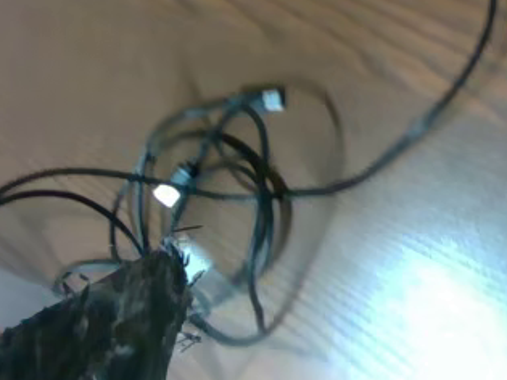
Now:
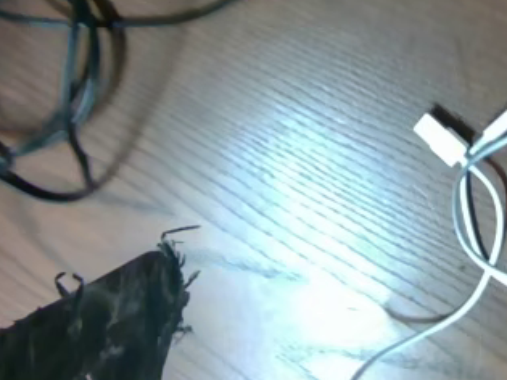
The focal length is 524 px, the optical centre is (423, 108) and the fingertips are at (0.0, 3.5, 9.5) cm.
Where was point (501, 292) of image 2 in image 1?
out of view
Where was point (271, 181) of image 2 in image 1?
[409, 329]
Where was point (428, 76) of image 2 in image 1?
out of view
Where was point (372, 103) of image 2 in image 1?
[495, 257]
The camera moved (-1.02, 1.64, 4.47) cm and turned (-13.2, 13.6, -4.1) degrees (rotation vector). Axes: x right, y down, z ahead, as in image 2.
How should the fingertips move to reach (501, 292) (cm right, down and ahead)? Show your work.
Match in image 1: out of view, so can't triangulate
Estimated depth ≈ 27.0 cm
Right of the camera = (x − centre x) × depth ÷ focal length = (501 − 423) × 27.0 ÷ 524 = 4.0 cm
Down from the camera = (y − centre y) × depth ÷ focal length = (292 − 108) × 27.0 ÷ 524 = 9.5 cm
Offset = (right, down, depth) − fingertips = (4.0, 9.5, 27.0) − (0.0, 3.5, 9.5) = (4.0, 6.0, 17.5) cm
Between the fingers? no
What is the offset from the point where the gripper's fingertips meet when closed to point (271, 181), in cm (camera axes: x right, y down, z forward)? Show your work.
Match in image 1: (409, 329)
Lens distortion: small, but there's too little parallax to triangulate reliably
Estimated depth ≈ 28.0 cm
Right of the camera = (x − centre x) × depth ÷ focal length = (271 − 423) × 28.0 ÷ 524 = -8.1 cm
Down from the camera = (y − centre y) × depth ÷ focal length = (181 − 108) × 28.0 ÷ 524 = 3.9 cm
Offset = (right, down, depth) − fingertips = (-8.1, 3.9, 28.0) − (0.0, 3.5, 9.5) = (-8.1, 0.4, 18.5) cm
Between the fingers? no
